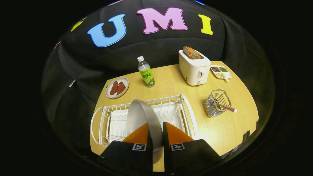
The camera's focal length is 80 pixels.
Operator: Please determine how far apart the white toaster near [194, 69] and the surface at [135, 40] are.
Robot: 18.0 inches
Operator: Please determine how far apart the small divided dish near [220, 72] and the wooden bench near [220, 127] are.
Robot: 17.0 inches
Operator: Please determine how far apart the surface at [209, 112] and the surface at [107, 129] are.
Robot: 19.8 inches
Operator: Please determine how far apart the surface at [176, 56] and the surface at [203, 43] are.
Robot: 12.5 inches
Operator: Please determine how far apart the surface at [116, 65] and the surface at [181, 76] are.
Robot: 20.5 inches
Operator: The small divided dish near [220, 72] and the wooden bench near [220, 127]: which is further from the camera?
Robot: The small divided dish
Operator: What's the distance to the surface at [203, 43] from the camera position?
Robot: 20.4 inches
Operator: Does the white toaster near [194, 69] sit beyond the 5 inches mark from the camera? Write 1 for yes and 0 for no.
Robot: 1
